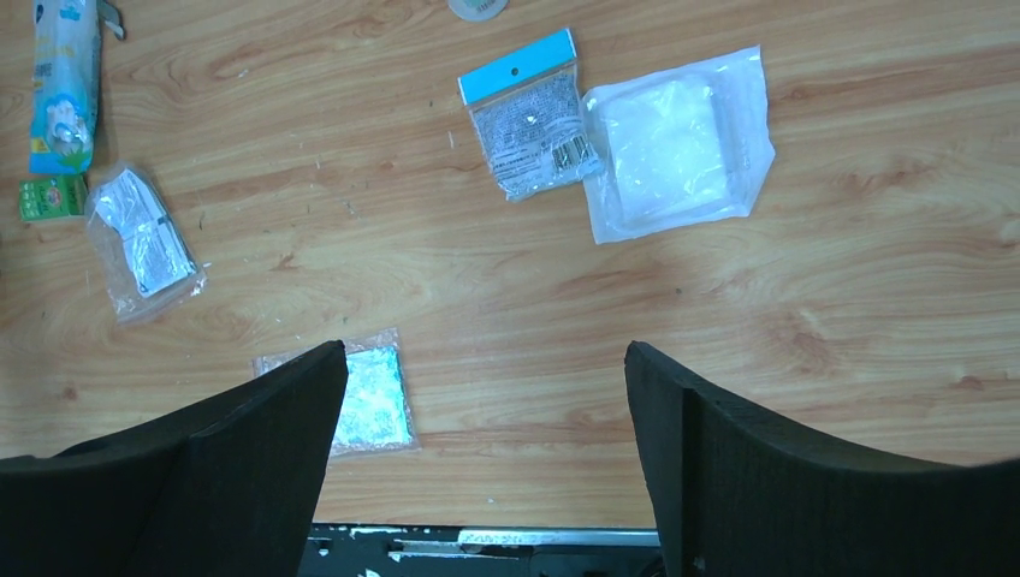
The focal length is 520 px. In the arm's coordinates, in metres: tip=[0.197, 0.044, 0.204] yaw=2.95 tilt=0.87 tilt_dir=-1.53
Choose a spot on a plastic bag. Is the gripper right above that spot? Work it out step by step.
Plastic bag: at (677, 120)
Where the gripper would land: (575, 309)
Offset right in the picture ≈ 0.061 m
Offset up in the picture ≈ 0.111 m
Picture right, in the arm's axes = (cos(yaw), sin(yaw)) = (cos(2.95), sin(2.95)) = (-0.982, 0.190)
Picture up, in the arm's axes = (-sin(yaw), cos(yaw)) = (-0.190, -0.982)
Move = offset right * picture right + offset up * picture up = 0.061 * (-0.982, 0.190) + 0.111 * (-0.190, -0.982) = (-0.081, -0.097) m
Goal = tip + move = (0.197, 0.044) + (-0.081, -0.097) = (0.116, -0.053) m
Length of the move = sqrt((-0.081)^2 + (-0.097)^2) = 0.126 m
Lined up (within 0.02 m)? 0.126 >= 0.02, so no
